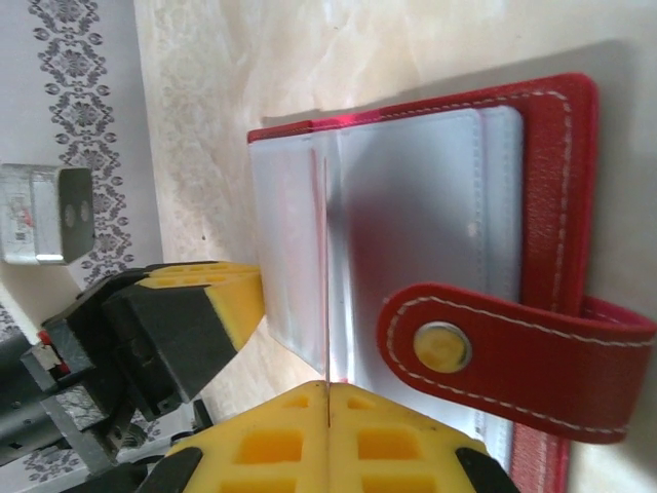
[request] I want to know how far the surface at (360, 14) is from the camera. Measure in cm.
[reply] 12.4 centimetres.
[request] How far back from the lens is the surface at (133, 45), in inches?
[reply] 20.4 inches.
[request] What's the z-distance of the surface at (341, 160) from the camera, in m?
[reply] 0.127 metres.
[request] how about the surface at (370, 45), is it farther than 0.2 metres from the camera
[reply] No.
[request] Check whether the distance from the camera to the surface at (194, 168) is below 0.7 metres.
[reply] Yes.
